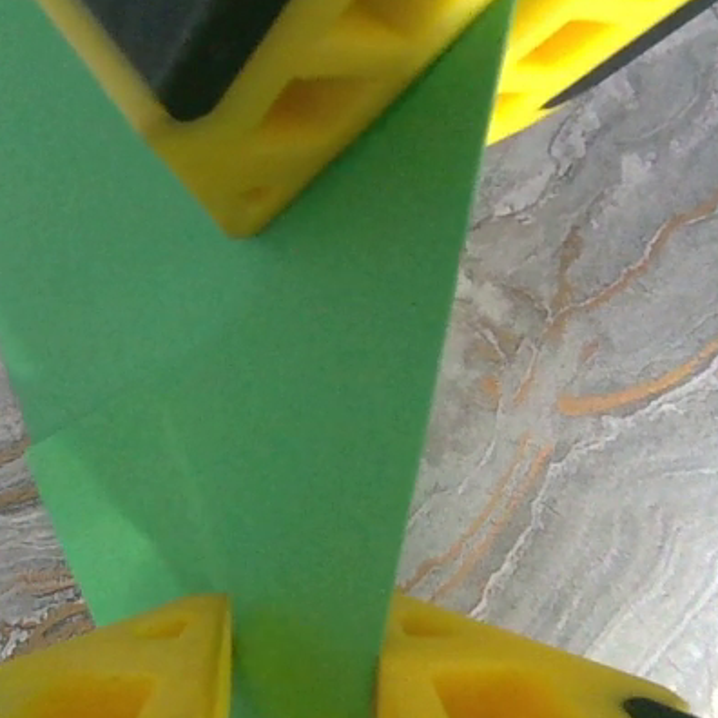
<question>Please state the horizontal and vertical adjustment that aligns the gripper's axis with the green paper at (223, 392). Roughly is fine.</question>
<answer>Left: 9 millimetres, up: 28 millimetres</answer>
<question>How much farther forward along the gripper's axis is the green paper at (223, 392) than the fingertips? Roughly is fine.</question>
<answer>14 millimetres</answer>
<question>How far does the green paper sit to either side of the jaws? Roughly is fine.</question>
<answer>Left: 9 millimetres</answer>
